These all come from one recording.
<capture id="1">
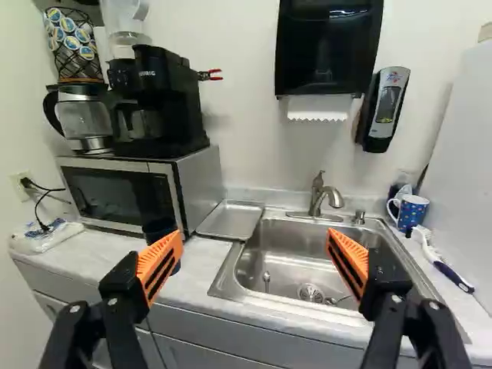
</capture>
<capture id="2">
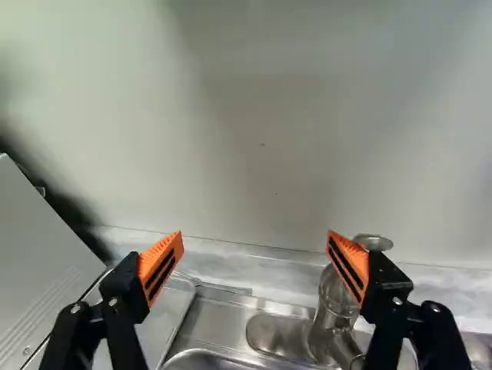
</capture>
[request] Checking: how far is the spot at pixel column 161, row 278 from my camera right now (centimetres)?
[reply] 14.2 cm
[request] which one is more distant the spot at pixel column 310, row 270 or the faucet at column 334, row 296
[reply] The spot at pixel column 310, row 270
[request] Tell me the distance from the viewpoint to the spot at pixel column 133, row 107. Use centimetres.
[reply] 24.1 cm
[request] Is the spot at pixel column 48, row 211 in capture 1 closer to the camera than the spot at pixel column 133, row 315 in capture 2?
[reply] No
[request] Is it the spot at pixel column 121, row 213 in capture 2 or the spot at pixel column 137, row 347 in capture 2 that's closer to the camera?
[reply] The spot at pixel column 137, row 347 in capture 2
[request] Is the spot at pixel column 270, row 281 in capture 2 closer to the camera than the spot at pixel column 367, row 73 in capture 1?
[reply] Yes
